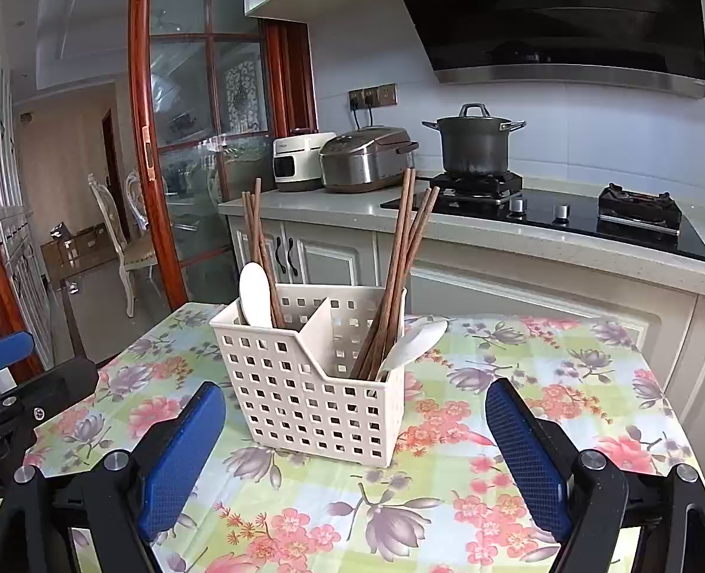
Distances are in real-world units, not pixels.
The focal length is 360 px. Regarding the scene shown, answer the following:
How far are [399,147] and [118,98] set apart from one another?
15.314ft

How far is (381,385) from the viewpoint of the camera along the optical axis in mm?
259

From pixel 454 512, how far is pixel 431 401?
147 millimetres

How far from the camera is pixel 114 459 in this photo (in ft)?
0.236

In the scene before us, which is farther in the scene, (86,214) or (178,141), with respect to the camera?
(86,214)

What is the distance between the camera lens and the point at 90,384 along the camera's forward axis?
12.7 centimetres

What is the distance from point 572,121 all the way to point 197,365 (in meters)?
1.210

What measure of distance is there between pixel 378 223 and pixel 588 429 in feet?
2.174

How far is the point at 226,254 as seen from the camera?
5.434ft

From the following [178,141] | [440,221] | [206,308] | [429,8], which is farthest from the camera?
[178,141]

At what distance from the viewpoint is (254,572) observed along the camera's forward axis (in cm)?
21.0

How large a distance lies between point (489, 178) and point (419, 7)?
614 mm

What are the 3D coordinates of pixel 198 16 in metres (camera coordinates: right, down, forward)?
(-0.693, -1.213, 1.192)

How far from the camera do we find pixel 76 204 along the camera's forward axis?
4.272 m

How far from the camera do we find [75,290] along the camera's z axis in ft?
10.689

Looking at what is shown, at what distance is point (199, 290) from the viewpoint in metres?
1.579

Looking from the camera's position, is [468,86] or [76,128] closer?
[468,86]

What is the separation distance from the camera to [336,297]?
33.2 cm

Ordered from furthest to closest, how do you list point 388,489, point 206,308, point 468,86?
1. point 468,86
2. point 206,308
3. point 388,489

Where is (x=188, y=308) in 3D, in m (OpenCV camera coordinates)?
(-0.330, 0.044, 0.680)

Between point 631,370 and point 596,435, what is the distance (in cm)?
14.7

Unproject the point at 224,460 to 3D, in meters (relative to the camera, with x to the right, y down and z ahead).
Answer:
(-0.131, 0.176, 0.324)

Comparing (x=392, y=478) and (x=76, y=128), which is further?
(x=76, y=128)
